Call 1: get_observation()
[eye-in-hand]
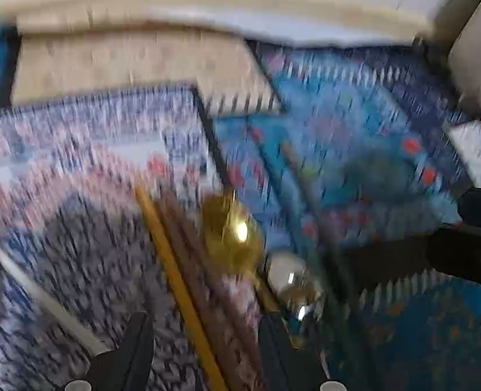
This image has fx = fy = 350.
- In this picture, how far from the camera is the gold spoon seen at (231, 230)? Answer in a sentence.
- The depth is 190 mm.
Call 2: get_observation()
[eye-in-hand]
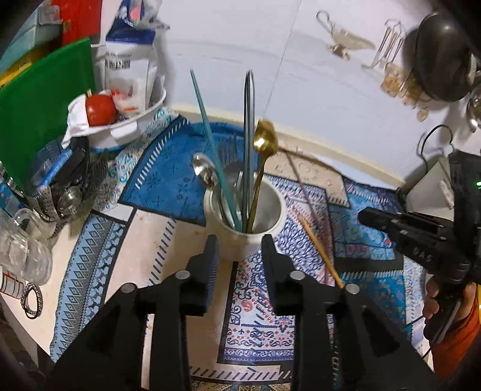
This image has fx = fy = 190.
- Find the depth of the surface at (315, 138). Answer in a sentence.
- The depth is 408 mm.
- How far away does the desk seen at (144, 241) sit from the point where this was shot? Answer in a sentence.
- I'd estimate 238 mm.
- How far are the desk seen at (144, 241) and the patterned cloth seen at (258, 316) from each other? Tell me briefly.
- Looks like 193 mm.
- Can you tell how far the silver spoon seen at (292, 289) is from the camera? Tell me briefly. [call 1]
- Close to 194 mm.
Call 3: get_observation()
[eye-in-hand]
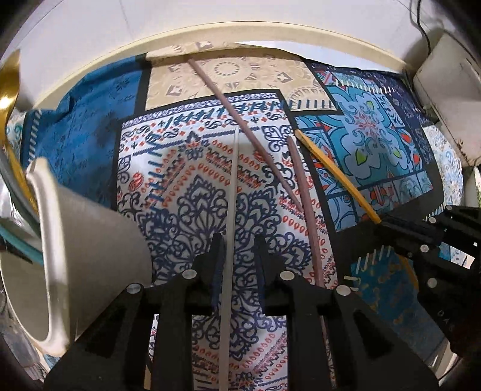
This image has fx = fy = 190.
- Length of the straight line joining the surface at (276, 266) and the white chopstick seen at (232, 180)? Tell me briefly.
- 75 mm
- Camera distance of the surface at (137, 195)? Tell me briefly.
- 135 mm or so.
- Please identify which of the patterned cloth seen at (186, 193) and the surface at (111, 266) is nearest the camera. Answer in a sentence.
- The nearer one is the surface at (111, 266).
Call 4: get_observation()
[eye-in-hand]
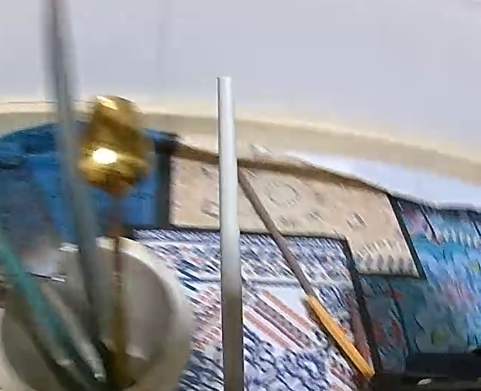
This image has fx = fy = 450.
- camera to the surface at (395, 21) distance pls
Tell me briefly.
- Depth: 361 mm.
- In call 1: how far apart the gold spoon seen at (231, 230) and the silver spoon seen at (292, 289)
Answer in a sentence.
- I'd say 48 mm.
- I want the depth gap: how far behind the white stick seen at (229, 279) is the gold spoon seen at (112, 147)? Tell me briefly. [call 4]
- Close to 58 mm.
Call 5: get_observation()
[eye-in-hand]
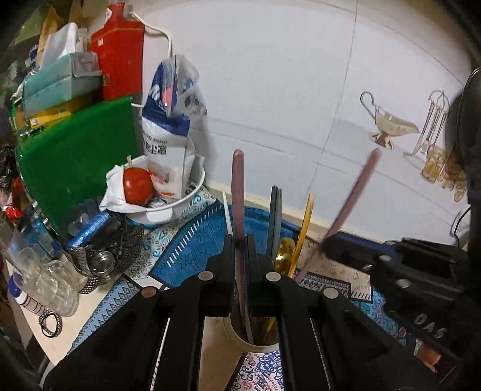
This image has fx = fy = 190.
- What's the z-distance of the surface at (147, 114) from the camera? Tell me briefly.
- Depth: 239 mm.
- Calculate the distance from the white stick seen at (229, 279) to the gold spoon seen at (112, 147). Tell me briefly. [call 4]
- About 93 mm.
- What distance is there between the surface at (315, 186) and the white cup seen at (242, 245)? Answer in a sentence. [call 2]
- They're about 258 mm apart.
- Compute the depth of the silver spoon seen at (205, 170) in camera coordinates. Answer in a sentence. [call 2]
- I'd say 197 mm.
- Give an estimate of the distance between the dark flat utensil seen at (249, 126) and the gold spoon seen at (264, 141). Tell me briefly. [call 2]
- Just about 26 mm.
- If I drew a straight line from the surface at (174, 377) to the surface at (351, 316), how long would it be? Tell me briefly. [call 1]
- About 106 mm.
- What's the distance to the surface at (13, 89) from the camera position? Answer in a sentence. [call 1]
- It's roughly 229 mm from the lens.
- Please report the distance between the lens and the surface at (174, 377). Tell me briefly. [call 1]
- Close to 154 mm.
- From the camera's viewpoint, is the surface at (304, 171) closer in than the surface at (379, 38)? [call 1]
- yes
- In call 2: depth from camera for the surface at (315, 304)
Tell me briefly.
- 60 mm, roughly.
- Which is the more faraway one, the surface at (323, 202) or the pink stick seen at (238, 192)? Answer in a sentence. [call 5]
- The surface at (323, 202) is the more distant one.
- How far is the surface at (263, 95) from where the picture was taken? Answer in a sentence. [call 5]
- It's about 288 mm away.
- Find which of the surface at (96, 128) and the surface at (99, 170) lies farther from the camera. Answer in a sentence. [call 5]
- I think the surface at (99, 170).
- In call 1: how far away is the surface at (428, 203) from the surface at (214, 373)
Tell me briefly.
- About 213 mm apart.
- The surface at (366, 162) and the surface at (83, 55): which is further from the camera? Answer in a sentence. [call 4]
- I'd go with the surface at (366, 162).
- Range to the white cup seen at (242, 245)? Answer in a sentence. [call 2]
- The depth is 182 mm.
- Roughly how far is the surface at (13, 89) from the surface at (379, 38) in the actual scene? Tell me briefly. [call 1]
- approx 386 mm
